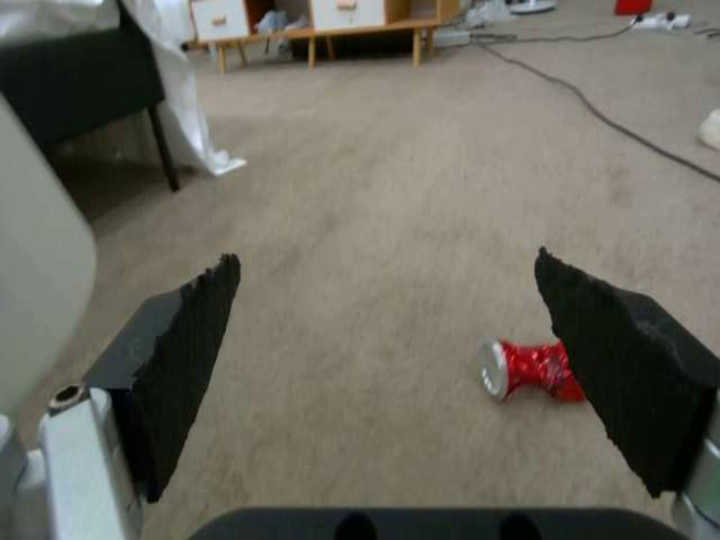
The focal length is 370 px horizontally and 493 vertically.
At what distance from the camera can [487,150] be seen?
0.979m

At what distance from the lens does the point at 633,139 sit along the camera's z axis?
911 mm

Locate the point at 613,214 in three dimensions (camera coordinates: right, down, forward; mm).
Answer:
(475, -81, 683)

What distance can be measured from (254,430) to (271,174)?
2.348ft

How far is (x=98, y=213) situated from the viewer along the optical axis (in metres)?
1.018

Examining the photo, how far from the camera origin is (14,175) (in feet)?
0.709

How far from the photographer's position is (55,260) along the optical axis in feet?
0.766

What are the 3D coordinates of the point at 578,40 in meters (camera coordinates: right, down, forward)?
(1.099, -0.877, 1.833)

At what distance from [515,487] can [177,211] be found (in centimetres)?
90.8

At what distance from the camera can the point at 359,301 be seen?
60.0cm

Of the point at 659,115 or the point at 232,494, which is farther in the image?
the point at 659,115

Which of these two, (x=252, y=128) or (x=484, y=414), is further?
(x=252, y=128)

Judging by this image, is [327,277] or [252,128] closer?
[327,277]

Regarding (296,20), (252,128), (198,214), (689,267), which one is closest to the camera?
(689,267)

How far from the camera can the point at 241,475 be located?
1.347 ft

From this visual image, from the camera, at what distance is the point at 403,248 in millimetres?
696

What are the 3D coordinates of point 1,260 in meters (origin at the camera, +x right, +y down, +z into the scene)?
(-0.208, -0.005, 0.211)

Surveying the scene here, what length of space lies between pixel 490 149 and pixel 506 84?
57.9 centimetres

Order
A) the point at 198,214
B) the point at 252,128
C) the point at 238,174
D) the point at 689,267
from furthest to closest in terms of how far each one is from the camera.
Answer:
the point at 252,128
the point at 238,174
the point at 198,214
the point at 689,267

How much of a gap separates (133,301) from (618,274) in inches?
33.13

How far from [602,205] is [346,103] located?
1.058m

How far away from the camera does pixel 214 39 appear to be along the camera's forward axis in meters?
2.431

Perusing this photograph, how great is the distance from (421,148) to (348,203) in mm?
314
